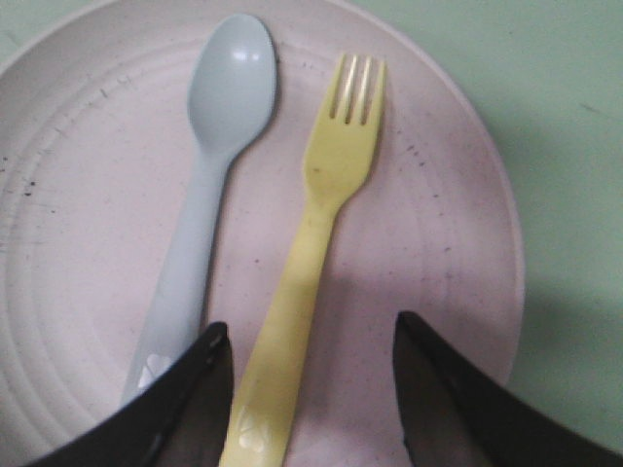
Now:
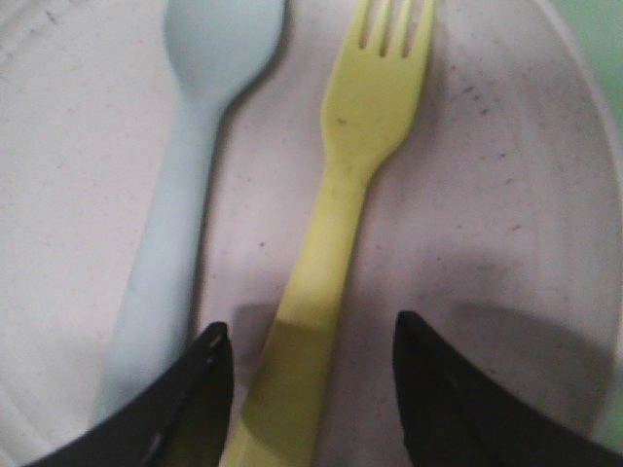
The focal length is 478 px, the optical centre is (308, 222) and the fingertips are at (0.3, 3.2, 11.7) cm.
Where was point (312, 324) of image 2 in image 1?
[293, 320]
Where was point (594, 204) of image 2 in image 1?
[498, 231]
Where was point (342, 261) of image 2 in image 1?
[316, 274]
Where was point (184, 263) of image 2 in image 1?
[198, 274]
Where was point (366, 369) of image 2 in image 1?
[335, 357]
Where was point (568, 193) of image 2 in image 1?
[481, 223]
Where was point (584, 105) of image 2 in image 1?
[487, 161]
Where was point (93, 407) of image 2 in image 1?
[125, 384]
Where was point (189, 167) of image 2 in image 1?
[204, 203]
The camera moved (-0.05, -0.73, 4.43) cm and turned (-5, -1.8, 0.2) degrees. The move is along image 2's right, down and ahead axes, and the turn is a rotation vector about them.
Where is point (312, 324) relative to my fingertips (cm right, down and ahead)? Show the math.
In image 1: (293, 320)
Lens distortion: small
Without the rotation = (293, 320) rotated by (5, 1.8, -0.2) degrees = (308, 277)
Disparity in y = 277 - 324 = -47 px
Pixels from centre = 277 - 222 = 55 px
Depth = (focal length * move down - pixels from centre * move ahead) / disparity = (478 * (-0.73) - 55 * 4.43) / (-47) = (-348.94 - 243.65) / (-47) = -592.59 / (-47) = 12.6 cm
Right of the camera = (x - centre x) * depth / focal length = (312 - 308) * 12.6 / 478 = 0.1 cm
Down from the camera = (y - centre y) * depth / focal length = (324 - 222) * 12.6 / 478 = 2.7 cm
Offset = (right, down, depth) - fingertips = (0.1, 2.7, 12.6) - (0.3, 3.2, 11.7) = (-0.2, -0.5, 0.9) cm
Between the fingers? maybe
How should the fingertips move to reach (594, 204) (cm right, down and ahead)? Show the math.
In image 1: (498, 231)
Lens distortion: small
Without the rotation = (498, 231) rotated by (5, 1.8, -0.2) degrees = (516, 188)
Disparity in x = 516 - 594 = -78 px
Pixels from centre = 516 - 308 = 208 px
Depth = (focal length * move right - pixels from centre * move ahead) / disparity = (478 * (-0.05) - 208 * 4.43) / (-78) = (-23.9 - 921.44) / (-78) = -945.34 / (-78) = 12.1 cm
Right of the camera ~ 7.1 cm
Down from the camera ~ -0.4 cm
Offset = (right, down, depth) - fingertips = (7.1, -0.4, 12.1) - (0.3, 3.2, 11.7) = (6.8, -3.6, 0.4) cm
Between the fingers? no
